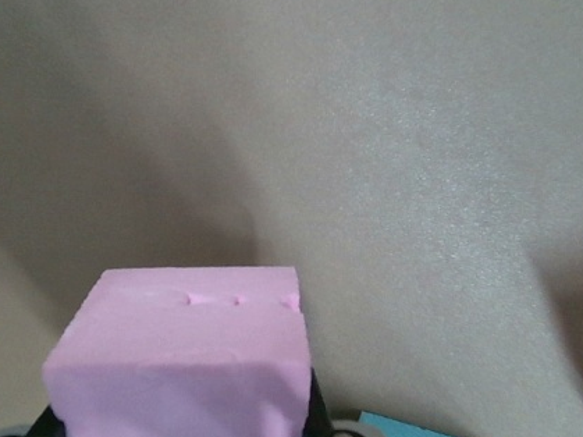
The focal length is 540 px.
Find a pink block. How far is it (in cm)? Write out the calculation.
Position in the image: (177, 375)
Endpoints: (49, 395), (308, 395)
Size in pixels = 308 - 49 = 259 px
Real size ≈ 5.9 cm
Distance from the camera = focal length * real size / size in pixels = 540 * 5.9 / 259 = 12.3 cm
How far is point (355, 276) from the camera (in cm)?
20.0
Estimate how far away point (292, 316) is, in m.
0.140
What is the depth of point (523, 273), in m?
0.196
